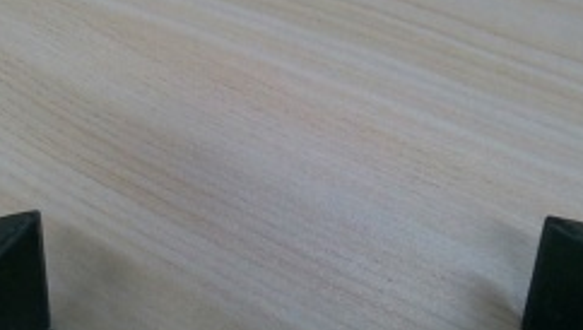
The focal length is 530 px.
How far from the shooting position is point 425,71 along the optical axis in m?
0.136

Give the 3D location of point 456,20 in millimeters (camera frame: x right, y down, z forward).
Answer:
(43, -38, 146)

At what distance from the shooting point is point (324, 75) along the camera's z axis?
0.132 metres

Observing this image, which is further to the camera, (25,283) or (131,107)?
(131,107)

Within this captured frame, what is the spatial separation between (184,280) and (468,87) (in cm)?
8.3

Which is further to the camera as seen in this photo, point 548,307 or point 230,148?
point 230,148

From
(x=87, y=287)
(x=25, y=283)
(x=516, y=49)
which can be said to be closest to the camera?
(x=25, y=283)

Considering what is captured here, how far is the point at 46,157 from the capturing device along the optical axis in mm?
112

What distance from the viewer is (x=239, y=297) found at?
102 millimetres

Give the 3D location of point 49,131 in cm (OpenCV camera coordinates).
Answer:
(-5.6, -0.8, 11.6)

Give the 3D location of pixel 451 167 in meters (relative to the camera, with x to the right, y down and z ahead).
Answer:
(0.035, 0.001, 0.123)

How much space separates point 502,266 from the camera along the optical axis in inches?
4.40

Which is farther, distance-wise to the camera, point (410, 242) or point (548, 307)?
point (410, 242)

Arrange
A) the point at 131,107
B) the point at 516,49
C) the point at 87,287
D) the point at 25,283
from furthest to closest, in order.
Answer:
the point at 516,49, the point at 131,107, the point at 87,287, the point at 25,283

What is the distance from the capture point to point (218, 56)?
0.433ft

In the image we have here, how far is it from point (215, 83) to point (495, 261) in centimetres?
7.4

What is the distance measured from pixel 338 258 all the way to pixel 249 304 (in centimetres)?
2.1

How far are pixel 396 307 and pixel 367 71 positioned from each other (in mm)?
59

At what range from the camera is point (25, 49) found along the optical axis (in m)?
0.127

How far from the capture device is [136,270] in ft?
0.335

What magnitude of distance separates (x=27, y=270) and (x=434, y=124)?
9.4 centimetres

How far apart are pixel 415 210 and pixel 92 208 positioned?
69mm

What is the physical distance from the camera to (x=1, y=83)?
4.77 inches
